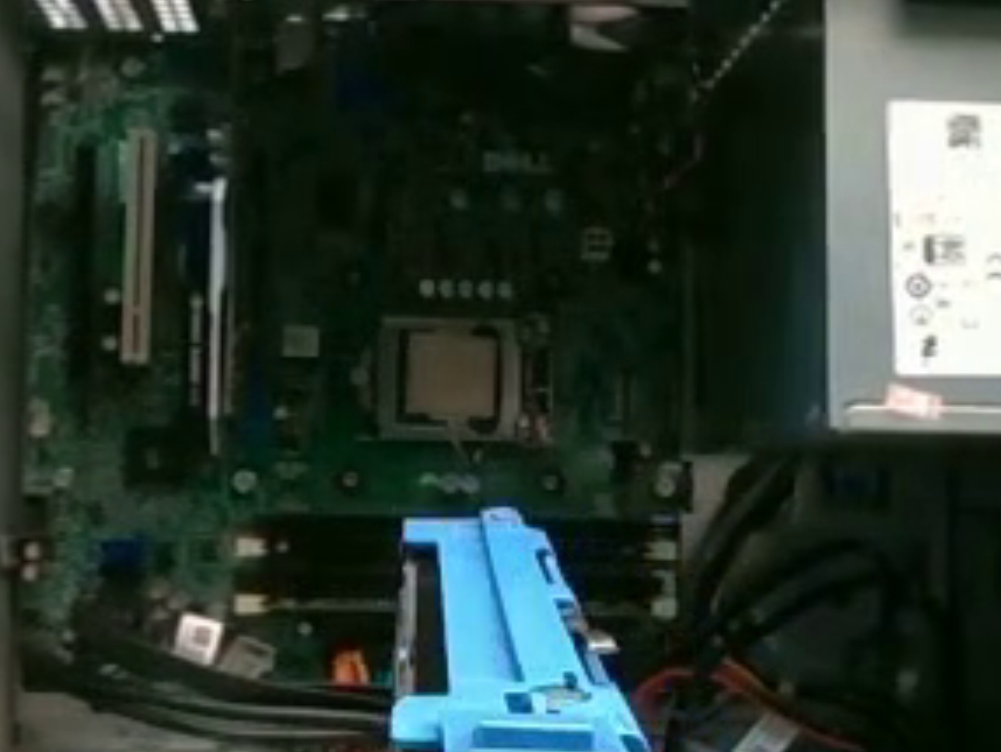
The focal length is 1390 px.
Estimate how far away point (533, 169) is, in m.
0.525
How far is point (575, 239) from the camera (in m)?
0.524
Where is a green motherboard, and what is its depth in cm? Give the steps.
Position in the image: (351, 292)
Edges: (29, 341), (684, 341)
Apparent size = 684 - 29 = 655 px
Real size: about 24.5 cm
Depth = focal length * real size / apparent size = 1390 * 24.5 / 655 = 52.0 cm
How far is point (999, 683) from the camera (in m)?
0.484
